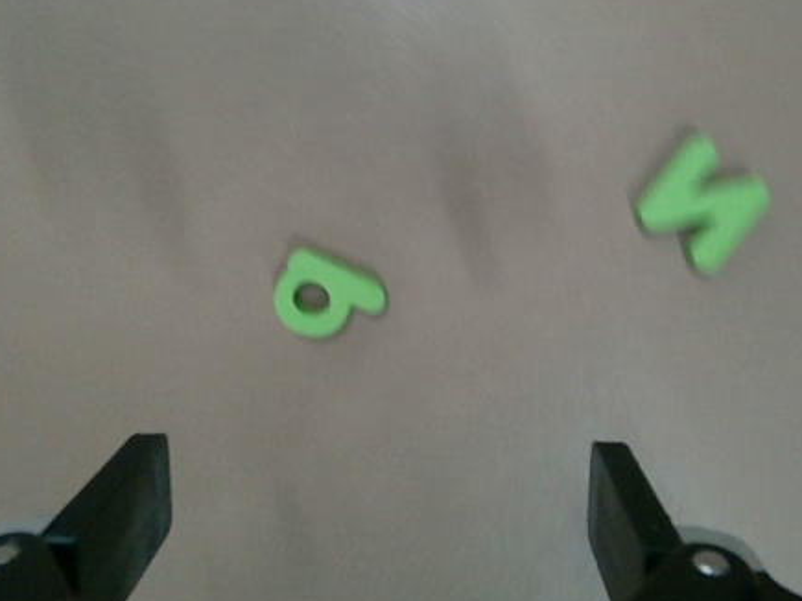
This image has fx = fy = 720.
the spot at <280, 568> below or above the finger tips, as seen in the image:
Below.
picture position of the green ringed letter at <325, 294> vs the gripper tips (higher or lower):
Higher.
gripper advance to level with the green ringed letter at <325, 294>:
2.7 inches.
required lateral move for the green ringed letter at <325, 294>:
Left.
